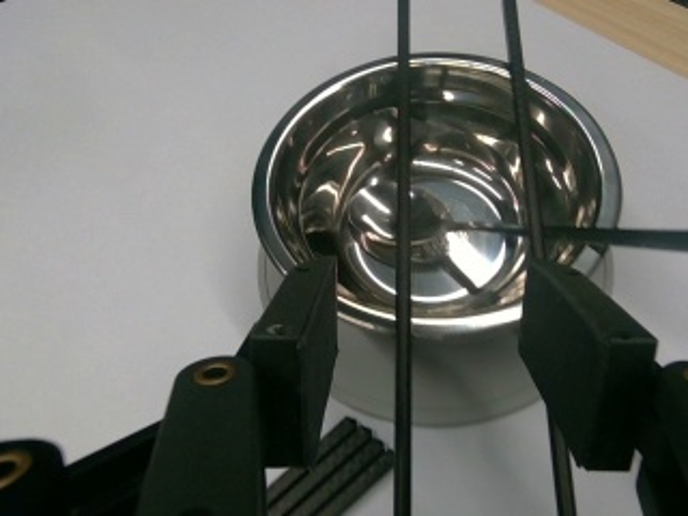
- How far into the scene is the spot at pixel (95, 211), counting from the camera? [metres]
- 0.256 meters
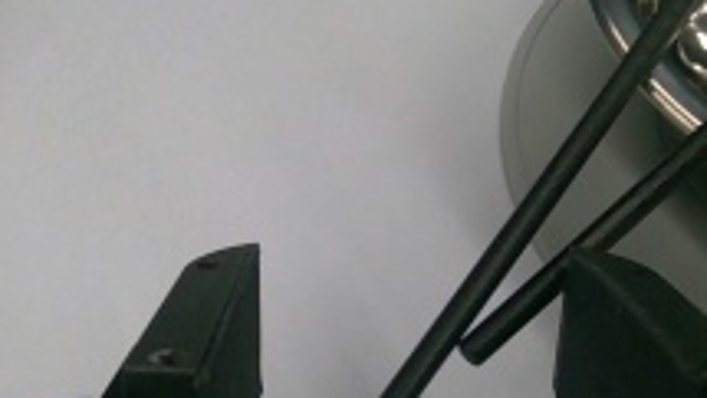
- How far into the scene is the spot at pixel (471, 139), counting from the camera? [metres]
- 0.189 meters
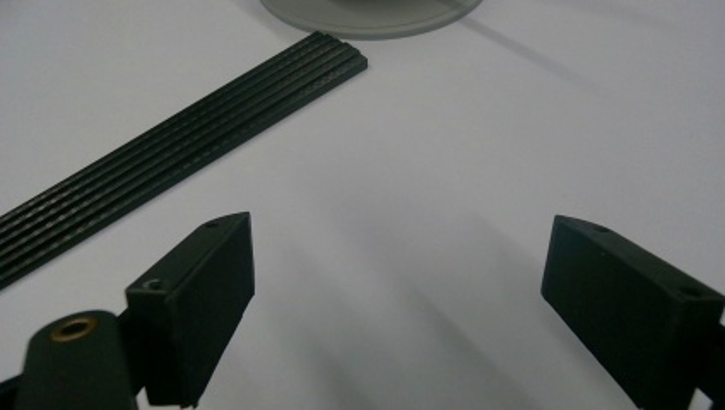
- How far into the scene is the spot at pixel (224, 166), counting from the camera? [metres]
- 0.168 meters
